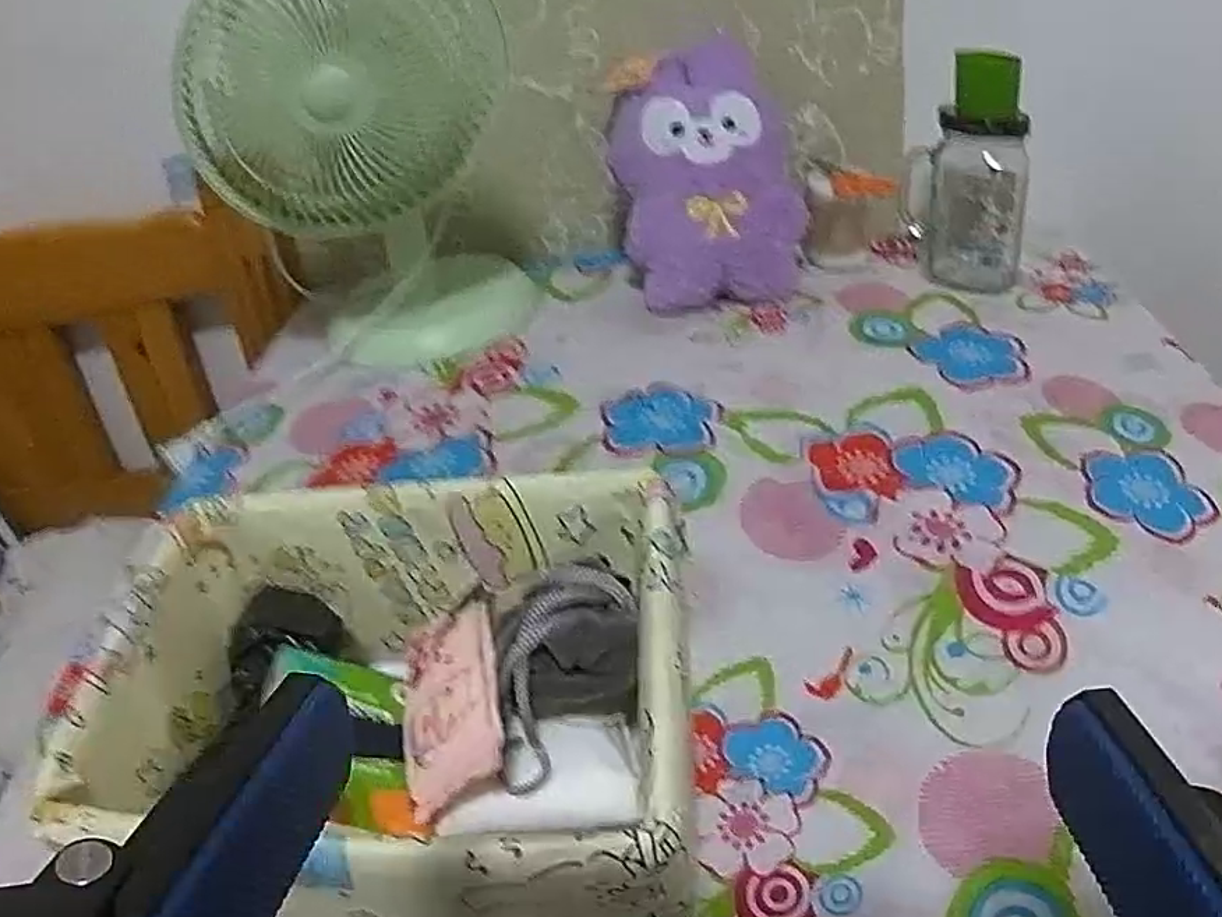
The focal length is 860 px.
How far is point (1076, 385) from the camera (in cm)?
52.2
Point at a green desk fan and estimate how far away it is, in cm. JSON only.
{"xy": [345, 80], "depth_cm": 44.0}
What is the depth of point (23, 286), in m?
0.663
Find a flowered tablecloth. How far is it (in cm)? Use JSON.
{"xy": [966, 582], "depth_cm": 38.1}
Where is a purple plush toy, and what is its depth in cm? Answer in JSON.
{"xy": [707, 184], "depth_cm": 61.0}
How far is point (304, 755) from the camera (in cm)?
9.7
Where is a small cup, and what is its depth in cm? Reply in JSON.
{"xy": [840, 219], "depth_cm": 67.0}
